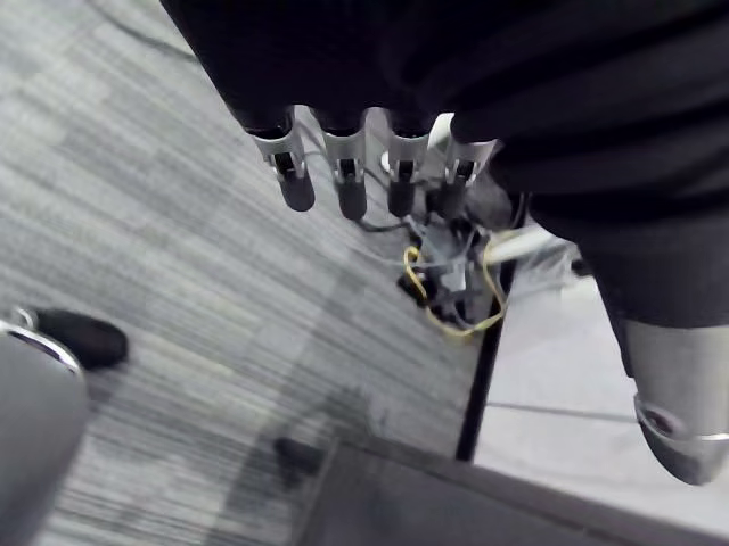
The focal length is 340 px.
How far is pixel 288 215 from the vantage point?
27.42 inches

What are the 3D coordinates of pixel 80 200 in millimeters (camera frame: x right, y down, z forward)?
(-440, -122, 511)

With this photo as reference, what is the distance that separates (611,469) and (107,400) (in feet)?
2.594

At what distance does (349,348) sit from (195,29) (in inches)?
26.49

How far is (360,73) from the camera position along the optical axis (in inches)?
2.64

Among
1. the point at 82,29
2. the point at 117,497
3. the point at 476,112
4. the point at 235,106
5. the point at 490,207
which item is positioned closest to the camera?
the point at 476,112

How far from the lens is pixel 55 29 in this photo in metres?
0.540

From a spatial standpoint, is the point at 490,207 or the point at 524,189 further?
the point at 490,207

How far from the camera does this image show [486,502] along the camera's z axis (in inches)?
9.08

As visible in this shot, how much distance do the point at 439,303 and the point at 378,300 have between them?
0.147 metres

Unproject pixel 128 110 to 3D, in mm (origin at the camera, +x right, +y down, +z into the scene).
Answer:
(-417, -289, 578)

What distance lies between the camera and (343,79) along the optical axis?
69mm

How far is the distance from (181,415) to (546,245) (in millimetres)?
817

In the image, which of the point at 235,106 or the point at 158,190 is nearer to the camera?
the point at 235,106

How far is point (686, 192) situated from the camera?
0.177 ft

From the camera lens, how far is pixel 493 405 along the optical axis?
0.815m

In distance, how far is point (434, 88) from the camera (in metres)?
0.061

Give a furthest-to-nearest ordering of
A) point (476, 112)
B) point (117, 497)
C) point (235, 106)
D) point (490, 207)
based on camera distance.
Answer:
point (490, 207)
point (117, 497)
point (235, 106)
point (476, 112)

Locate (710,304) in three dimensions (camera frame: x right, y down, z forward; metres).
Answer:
(0.091, 0.006, 0.094)

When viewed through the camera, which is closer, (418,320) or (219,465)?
(219,465)

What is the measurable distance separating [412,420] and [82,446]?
22.48 inches

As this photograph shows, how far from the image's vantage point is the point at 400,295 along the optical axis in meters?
0.811

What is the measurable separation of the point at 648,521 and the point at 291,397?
553mm
